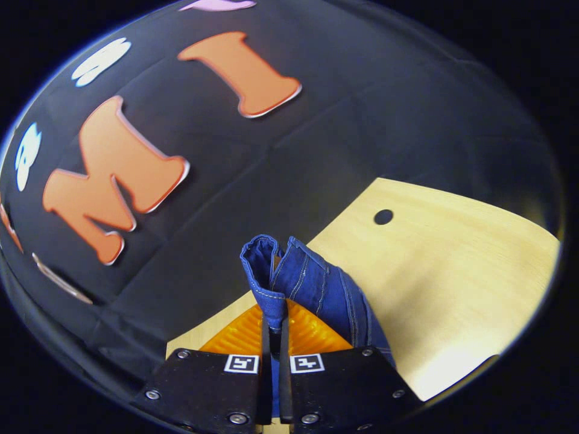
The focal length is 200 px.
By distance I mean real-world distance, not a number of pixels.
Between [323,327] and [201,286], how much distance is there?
1.348 ft

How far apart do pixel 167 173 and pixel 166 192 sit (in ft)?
0.131

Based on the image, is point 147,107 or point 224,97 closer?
point 147,107

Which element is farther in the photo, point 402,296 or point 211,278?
point 211,278

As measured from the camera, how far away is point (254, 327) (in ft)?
0.297

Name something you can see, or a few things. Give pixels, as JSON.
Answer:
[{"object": "jeans", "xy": [306, 280]}]

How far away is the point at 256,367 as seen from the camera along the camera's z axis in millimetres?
50

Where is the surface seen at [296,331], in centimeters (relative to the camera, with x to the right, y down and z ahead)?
(0.6, 7.1, 8.9)

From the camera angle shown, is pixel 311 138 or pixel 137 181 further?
pixel 311 138

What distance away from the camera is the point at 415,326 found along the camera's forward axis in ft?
0.670

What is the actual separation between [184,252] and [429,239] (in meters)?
0.500

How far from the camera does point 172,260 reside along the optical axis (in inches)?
13.59

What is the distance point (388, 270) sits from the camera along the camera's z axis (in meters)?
0.320

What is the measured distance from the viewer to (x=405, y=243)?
33.8 centimetres

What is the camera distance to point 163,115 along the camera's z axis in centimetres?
22.4

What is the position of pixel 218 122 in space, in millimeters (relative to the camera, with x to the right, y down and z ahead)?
(-118, -187, 278)

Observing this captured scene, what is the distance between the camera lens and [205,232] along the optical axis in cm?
35.7

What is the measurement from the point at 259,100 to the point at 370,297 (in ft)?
1.497
